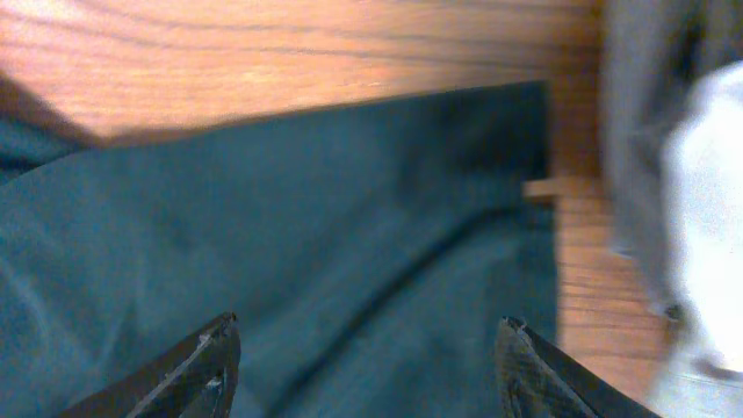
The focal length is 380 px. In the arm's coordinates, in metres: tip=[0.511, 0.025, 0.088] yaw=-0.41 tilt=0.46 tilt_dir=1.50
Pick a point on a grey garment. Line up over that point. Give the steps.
Grey garment: at (671, 36)
Spot straight below the gripper: (399, 278)
Gap right in the picture ≈ 0.089 m
Gap up in the picture ≈ 0.089 m
Picture right, in the arm's axes = (cos(yaw), sin(yaw)) = (cos(-0.41), sin(-0.41)) = (0.917, -0.399)
Picture up, in the arm's axes = (-sin(yaw), cos(yaw)) = (0.399, 0.917)
Move = gap right × picture right + gap up × picture up = 0.089 × (0.917, -0.399) + 0.089 × (0.399, 0.917) = (0.117, 0.046) m
Target = tip + move = (0.511, 0.025) + (0.117, 0.046) = (0.628, 0.071) m
Distance to move = √(0.117² + 0.046²) = 0.126 m
Lined up before moving (within 0.02 m)? 0.126 ≥ 0.02, so no
